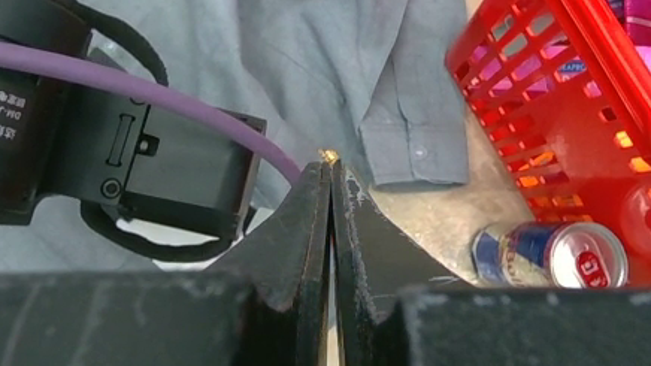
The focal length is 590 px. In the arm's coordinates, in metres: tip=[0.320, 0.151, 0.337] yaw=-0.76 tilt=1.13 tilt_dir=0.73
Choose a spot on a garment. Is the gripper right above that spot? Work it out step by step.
Garment: at (300, 6)
Where the gripper would land: (267, 226)
Error right in the image: about 0.021 m
Error up in the image: about 0.178 m
Image right, in the arm's axes = (cos(yaw), sin(yaw)) = (cos(-0.76), sin(-0.76)) = (0.725, -0.689)
Image up, in the arm's axes = (-sin(yaw), cos(yaw)) = (0.689, 0.725)
Move = error right * image right + error up * image up = 0.021 * (0.725, -0.689) + 0.178 * (0.689, 0.725) = (0.138, 0.115) m
New position = tip + move = (0.320, 0.151) + (0.138, 0.115) = (0.458, 0.266) m
Length of the move = sqrt(0.138^2 + 0.115^2) = 0.180 m
Lined up (within 0.02 m)? 0.180 >= 0.02, so no
